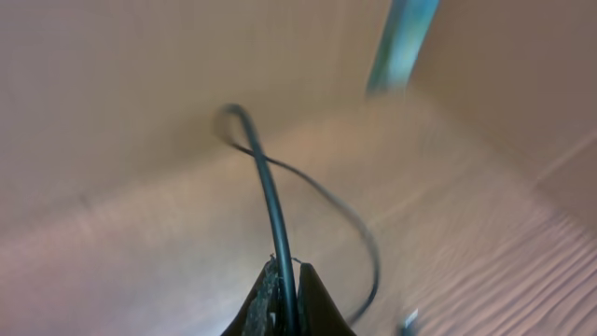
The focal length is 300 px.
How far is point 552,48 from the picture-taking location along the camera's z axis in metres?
0.276

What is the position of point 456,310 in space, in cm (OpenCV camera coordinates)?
(13.6, 12.2, 25.4)

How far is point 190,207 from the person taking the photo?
0.301 meters

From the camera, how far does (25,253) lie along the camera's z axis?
27.0 cm

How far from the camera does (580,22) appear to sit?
0.253 meters

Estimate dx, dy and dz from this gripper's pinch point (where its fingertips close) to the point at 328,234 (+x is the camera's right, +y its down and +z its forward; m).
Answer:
(0.032, 0.030, 0.196)

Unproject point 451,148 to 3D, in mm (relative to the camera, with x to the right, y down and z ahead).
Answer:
(185, -21, 356)

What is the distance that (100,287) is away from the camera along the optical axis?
25.6cm

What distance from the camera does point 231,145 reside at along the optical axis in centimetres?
34.9

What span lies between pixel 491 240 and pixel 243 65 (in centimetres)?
29.6

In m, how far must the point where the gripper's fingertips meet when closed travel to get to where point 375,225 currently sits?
0.218

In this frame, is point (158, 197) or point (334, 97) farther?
point (334, 97)

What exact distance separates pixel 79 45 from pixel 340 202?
9.99 inches

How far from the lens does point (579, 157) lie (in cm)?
28.9

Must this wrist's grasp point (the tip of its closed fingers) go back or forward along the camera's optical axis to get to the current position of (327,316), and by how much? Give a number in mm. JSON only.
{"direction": "back", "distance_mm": 34}

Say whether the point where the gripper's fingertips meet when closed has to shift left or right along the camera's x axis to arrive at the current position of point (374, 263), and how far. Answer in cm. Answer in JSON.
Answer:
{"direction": "right", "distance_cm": 7.2}

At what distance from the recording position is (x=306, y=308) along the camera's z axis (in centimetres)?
6.5

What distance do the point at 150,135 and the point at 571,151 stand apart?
0.416 m

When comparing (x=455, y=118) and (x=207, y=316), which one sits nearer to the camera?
(x=207, y=316)

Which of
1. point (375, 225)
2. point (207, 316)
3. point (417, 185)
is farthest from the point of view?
point (417, 185)

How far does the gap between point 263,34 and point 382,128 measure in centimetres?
18.0

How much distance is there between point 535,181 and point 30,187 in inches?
20.10

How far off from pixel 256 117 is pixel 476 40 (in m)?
0.264

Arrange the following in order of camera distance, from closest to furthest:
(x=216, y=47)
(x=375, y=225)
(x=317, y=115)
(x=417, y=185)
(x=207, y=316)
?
(x=207, y=316)
(x=216, y=47)
(x=375, y=225)
(x=417, y=185)
(x=317, y=115)

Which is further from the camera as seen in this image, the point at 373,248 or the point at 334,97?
the point at 334,97

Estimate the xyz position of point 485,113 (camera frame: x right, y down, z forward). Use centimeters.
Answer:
(22.8, -6.4, 36.0)

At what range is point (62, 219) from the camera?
29.0 cm
